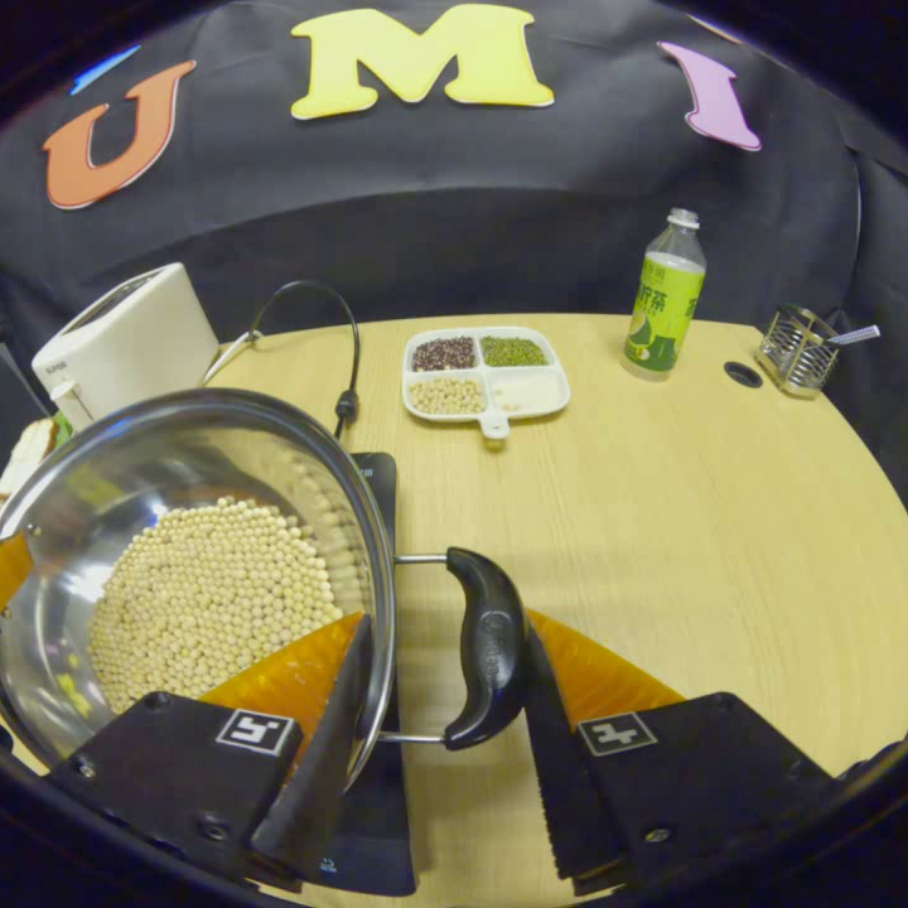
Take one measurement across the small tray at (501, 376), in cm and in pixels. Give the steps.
Real size ~ 16.2 cm
Edge pixels: (402, 383), (568, 383)
Apparent size = 568 - 402 = 166 px
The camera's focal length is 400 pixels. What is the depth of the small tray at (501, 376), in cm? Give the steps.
Depth = focal length * real size / apparent size = 400 * 16.2 / 166 = 39.0 cm
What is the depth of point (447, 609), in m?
0.247
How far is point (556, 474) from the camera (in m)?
0.319
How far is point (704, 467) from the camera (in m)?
0.311
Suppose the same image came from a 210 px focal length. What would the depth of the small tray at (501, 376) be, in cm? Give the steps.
Depth = focal length * real size / apparent size = 210 * 16.2 / 166 = 20.5 cm
